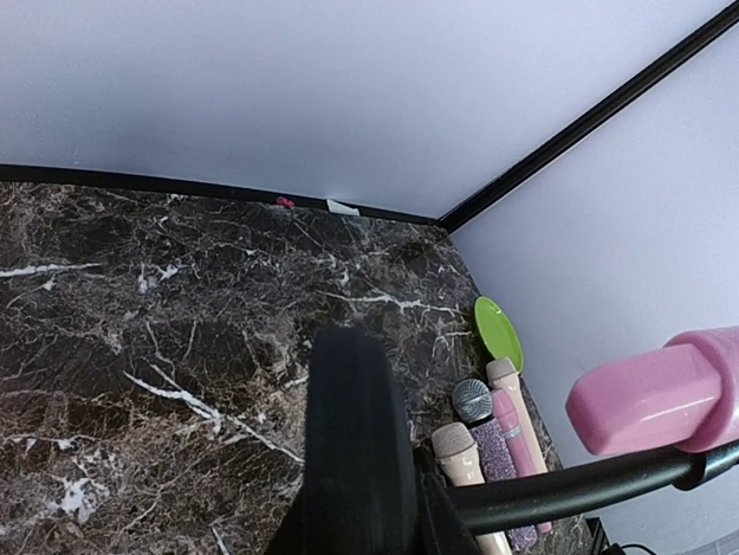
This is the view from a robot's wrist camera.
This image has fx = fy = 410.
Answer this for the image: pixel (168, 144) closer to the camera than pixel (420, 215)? Yes.
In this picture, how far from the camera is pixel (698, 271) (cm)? About 57.0 cm.
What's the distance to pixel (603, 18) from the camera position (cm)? About 41.4 cm.
